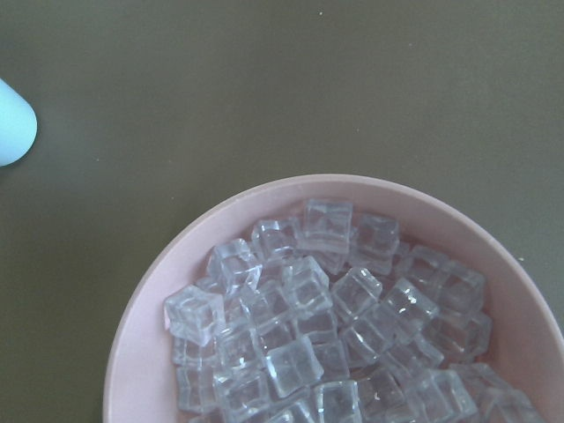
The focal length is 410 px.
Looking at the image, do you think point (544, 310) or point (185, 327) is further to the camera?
point (185, 327)

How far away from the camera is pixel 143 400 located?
0.663 ft

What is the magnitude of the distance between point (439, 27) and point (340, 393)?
0.261 metres

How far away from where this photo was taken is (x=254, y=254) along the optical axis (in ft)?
0.716

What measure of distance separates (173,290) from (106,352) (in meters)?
0.109

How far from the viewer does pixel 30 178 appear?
0.996 ft

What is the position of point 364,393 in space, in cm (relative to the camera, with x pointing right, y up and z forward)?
(4.2, -9.4, 20.9)

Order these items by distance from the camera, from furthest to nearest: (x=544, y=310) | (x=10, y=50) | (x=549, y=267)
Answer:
1. (x=10, y=50)
2. (x=549, y=267)
3. (x=544, y=310)

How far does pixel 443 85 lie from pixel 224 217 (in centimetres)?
19.3

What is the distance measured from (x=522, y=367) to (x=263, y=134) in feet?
0.686

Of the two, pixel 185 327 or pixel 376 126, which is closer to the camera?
pixel 185 327

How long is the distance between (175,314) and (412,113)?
0.209m

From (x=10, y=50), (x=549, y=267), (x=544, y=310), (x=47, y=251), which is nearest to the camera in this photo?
(x=544, y=310)

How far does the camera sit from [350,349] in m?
0.211

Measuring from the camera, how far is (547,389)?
0.176m

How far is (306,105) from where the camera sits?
29.8cm

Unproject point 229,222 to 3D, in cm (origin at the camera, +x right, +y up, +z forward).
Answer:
(-2.8, -0.6, 21.1)

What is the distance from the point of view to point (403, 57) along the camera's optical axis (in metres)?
0.298

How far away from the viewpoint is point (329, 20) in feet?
1.010

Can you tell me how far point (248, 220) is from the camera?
0.215 meters

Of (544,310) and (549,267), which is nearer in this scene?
(544,310)

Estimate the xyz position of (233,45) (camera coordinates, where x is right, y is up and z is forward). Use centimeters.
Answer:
(-3.8, 12.5, 31.0)

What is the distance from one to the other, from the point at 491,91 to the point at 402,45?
7.1cm
